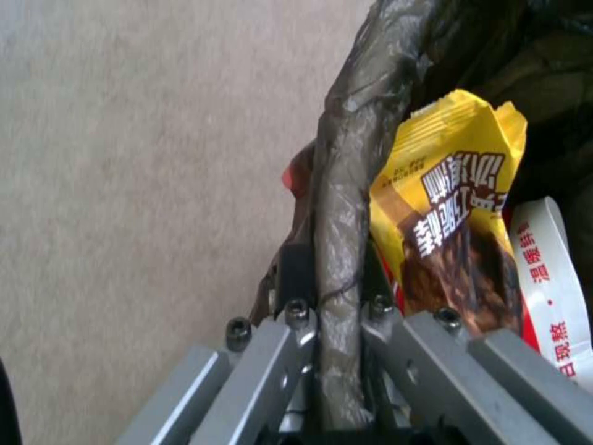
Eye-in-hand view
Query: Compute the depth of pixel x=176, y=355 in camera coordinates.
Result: It's 401 mm away.
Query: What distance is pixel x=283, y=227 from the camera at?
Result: Maybe 522 mm.
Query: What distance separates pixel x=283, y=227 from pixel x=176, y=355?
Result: My estimate is 224 mm.
